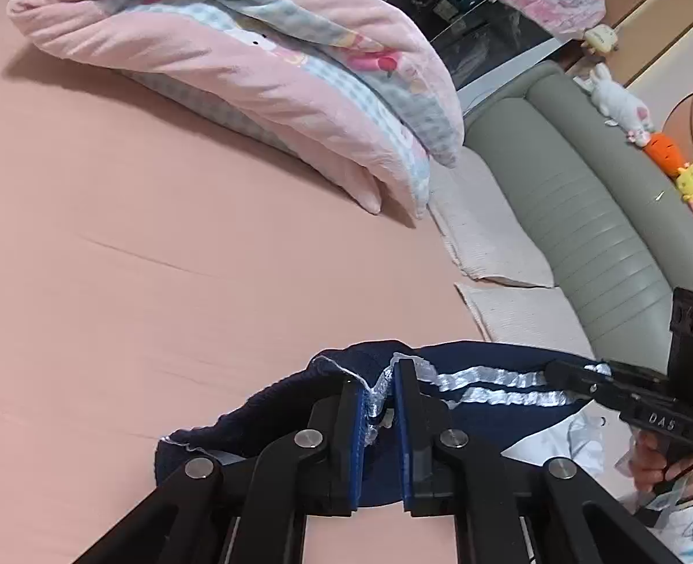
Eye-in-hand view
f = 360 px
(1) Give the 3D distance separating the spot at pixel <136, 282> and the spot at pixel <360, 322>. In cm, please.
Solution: 31.3 cm.
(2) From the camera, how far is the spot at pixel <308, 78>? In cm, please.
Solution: 48.7 cm.
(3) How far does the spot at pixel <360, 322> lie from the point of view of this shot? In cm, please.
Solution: 52.0 cm.
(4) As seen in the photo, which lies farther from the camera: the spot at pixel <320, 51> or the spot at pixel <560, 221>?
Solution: The spot at pixel <560, 221>.
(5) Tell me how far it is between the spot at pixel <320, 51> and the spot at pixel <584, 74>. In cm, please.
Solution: 128.1 cm.
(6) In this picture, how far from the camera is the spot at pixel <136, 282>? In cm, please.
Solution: 34.7 cm.
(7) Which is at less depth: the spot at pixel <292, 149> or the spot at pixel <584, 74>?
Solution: The spot at pixel <292, 149>.
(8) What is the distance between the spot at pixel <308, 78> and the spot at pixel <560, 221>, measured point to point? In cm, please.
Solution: 89.4 cm.
